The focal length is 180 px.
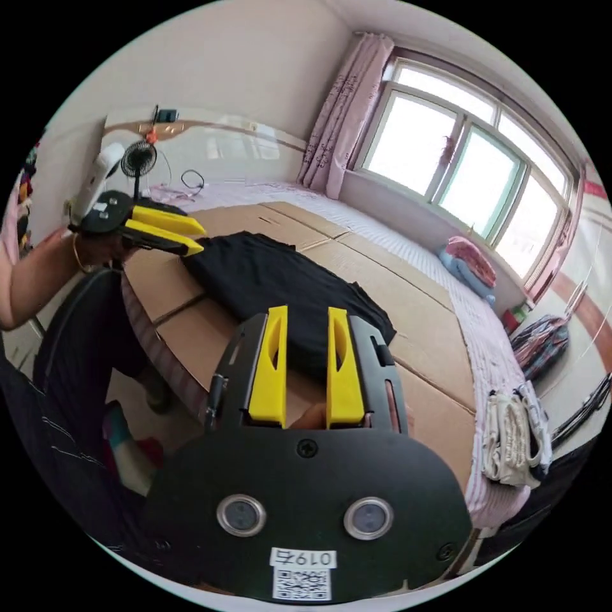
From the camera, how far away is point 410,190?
2.168 m

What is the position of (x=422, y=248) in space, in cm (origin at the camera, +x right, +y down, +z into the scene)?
(160.7, -84.2, 208.0)

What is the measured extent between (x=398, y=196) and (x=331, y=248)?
226.1cm

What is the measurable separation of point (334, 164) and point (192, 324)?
2949mm

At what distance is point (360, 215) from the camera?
219.4 cm

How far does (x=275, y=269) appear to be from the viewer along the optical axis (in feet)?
1.889

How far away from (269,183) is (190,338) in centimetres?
235.6

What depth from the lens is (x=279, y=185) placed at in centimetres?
202.8

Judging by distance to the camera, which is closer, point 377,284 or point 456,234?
point 377,284

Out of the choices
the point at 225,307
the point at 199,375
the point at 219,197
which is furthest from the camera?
the point at 219,197

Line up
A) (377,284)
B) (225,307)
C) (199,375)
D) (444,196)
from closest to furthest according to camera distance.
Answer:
(199,375)
(225,307)
(377,284)
(444,196)

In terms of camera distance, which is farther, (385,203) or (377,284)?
(385,203)

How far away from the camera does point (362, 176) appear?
2.237m

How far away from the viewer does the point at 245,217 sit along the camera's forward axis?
92.0 centimetres

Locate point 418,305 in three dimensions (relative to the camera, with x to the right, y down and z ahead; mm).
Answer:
(545, -25, 765)

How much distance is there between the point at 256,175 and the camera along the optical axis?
1845mm

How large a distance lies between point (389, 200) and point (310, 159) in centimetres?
139.6

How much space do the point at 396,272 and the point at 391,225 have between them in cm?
199.5

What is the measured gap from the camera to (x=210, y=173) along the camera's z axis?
1.355 meters

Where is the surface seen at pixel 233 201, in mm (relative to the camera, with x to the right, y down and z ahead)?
(-543, -807, 1126)

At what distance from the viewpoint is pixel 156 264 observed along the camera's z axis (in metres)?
0.445

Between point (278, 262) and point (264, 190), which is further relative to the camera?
point (264, 190)

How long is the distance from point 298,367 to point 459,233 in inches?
121.18
